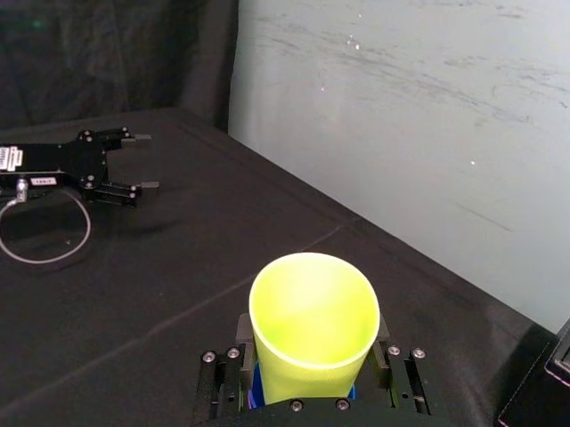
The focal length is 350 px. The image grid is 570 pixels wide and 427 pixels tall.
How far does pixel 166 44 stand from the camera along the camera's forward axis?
0.81 meters

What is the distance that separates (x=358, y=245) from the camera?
0.47 metres

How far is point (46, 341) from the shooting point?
0.32 m

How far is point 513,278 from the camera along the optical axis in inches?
25.38

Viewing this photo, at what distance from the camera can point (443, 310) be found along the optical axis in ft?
1.28

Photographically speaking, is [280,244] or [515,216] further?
[515,216]

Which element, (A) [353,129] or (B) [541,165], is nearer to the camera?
(B) [541,165]

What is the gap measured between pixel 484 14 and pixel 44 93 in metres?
0.82

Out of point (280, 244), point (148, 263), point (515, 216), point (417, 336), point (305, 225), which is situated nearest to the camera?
point (417, 336)

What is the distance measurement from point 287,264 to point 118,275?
0.29 m

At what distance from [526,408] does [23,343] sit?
1.382 ft

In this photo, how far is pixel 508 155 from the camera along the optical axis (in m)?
0.58

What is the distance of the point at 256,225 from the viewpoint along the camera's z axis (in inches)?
19.29

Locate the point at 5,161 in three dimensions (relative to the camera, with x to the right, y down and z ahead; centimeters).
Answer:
(-27.8, -5.7, 34.1)

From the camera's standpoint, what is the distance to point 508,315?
0.39m

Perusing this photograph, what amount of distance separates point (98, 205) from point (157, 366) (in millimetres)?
282

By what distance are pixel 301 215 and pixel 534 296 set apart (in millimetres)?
460

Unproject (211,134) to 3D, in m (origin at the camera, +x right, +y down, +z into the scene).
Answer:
(-0.162, -0.177, 0.735)

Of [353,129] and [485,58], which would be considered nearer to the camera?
[485,58]

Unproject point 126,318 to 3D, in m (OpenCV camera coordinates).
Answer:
(-0.160, 0.099, 0.345)

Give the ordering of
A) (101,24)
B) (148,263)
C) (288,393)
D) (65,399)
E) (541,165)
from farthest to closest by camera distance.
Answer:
(101,24)
(541,165)
(148,263)
(65,399)
(288,393)

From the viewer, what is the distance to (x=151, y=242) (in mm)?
441
